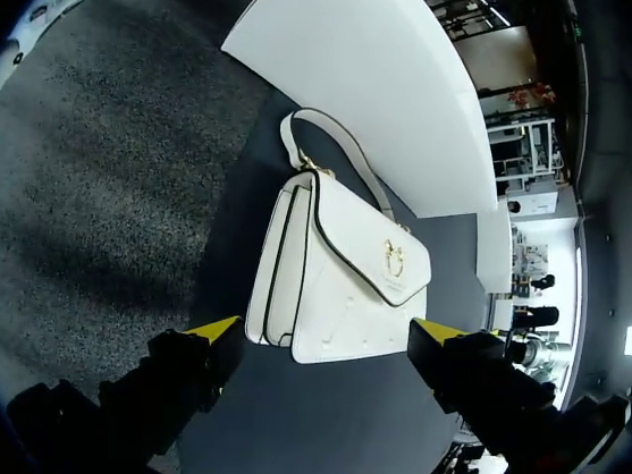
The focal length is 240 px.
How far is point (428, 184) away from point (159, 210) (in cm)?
29.9

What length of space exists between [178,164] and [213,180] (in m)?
0.031

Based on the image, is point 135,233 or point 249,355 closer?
point 135,233

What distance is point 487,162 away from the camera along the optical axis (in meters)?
0.232

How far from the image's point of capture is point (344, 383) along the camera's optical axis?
0.249 meters

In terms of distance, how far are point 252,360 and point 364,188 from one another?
0.763 feet

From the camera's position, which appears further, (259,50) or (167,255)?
(259,50)

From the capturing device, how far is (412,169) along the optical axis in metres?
0.270

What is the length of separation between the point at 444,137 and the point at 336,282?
7.03 inches

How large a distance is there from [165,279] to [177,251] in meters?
0.022

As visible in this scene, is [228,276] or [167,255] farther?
[228,276]

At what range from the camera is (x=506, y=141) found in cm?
261.7

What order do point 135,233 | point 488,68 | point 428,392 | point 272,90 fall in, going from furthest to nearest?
point 488,68
point 428,392
point 272,90
point 135,233

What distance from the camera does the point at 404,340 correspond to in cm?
21.9

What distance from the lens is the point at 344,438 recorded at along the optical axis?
0.242 meters

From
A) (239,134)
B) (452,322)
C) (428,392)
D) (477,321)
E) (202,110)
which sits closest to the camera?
(202,110)

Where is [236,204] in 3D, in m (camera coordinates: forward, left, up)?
(0.182, 0.063, 0.026)

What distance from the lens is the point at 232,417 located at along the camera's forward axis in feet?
0.509

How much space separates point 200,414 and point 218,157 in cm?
21.0

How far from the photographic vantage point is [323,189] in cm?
16.1

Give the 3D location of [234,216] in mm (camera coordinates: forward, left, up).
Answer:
(180, 64, 16)

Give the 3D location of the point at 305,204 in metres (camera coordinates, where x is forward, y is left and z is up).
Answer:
(0.162, 0.007, 0.022)

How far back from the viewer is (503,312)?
139.1 cm
